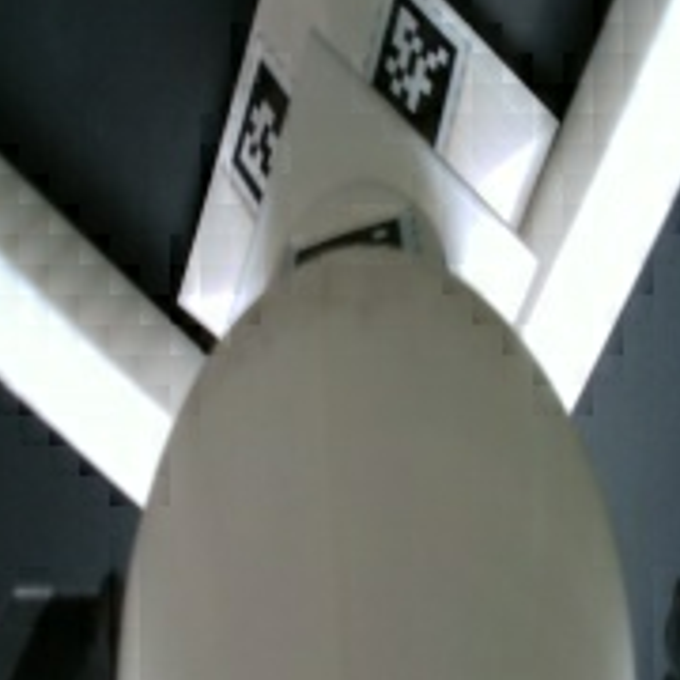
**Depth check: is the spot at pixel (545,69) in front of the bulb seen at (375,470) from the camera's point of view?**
no

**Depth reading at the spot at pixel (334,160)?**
126mm

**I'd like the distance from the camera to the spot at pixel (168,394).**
178mm

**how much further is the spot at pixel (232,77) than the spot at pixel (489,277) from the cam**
52mm

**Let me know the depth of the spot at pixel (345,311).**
74mm

